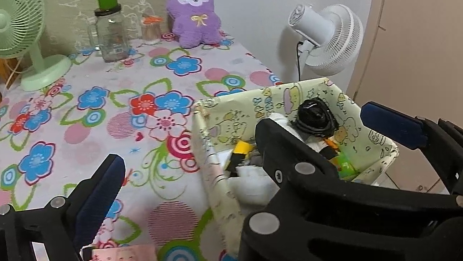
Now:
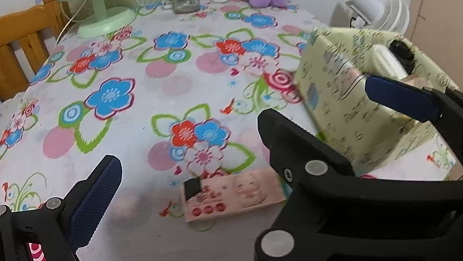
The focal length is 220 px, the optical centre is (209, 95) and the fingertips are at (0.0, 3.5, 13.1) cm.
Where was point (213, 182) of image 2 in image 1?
[101, 252]
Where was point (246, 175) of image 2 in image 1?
[127, 250]
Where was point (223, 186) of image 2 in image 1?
[108, 257]
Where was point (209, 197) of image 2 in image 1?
out of view
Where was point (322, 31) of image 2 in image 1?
[204, 105]
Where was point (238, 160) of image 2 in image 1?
[126, 233]
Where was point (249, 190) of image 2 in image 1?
out of view
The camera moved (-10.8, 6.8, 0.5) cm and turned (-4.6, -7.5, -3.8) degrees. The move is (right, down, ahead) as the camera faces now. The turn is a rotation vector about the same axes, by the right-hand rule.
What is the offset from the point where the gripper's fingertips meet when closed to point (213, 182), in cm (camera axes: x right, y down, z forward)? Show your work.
Same point in image 1: (101, 252)
Lens distortion: too large to triangulate
Depth ~ 19.4 cm
Right of the camera ~ 0.4 cm
Down from the camera ~ 8.1 cm
From the fingertips = (right, down, depth) - fingertips = (0.4, 8.1, 19.4) - (0.0, 3.5, 13.1) = (0.4, 4.6, 6.3) cm
Would closing now pinch that exact spot? no
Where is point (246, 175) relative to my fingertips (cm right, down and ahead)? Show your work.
Same point in image 1: (127, 250)
Lens distortion: too large to triangulate
Depth ~ 19.7 cm
Right of the camera ~ 3.6 cm
Down from the camera ~ 7.6 cm
From the fingertips = (right, down, depth) - fingertips = (3.6, 7.6, 19.7) - (0.0, 3.5, 13.1) = (3.6, 4.1, 6.6) cm
Would closing now pinch that exact spot? no
